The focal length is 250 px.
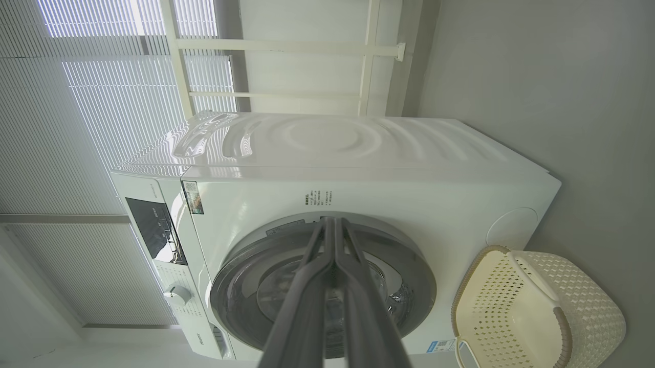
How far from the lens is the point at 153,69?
45.15 inches

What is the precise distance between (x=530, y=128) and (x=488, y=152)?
4.21 inches

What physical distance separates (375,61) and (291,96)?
396 millimetres

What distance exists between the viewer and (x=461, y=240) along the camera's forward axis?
1.568 ft

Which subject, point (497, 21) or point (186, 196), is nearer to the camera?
point (186, 196)

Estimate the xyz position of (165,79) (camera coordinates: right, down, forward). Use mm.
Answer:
(-752, -500, 1168)

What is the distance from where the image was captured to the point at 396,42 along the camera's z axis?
3.488 ft

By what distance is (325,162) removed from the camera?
45.2 centimetres

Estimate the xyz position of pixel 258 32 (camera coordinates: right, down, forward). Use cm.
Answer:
(-26.4, -62.1, 100.9)

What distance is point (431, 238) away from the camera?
0.470 m

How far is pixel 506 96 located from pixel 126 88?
1.538 metres

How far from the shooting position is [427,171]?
1.431 ft

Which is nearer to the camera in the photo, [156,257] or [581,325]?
[581,325]

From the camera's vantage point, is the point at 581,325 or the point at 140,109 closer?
the point at 581,325

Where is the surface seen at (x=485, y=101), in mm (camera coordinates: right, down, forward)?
(440, -224, 658)

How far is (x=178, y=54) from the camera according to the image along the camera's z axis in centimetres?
98.8

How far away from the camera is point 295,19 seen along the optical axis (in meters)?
0.988

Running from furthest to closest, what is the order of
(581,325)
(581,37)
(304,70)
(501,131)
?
(304,70), (501,131), (581,37), (581,325)

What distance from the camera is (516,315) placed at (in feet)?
1.790

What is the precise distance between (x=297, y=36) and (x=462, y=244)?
0.980 metres

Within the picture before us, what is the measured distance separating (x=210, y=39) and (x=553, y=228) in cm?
124.9

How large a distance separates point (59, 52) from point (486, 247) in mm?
1812

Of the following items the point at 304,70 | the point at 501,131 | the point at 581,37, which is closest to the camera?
the point at 581,37
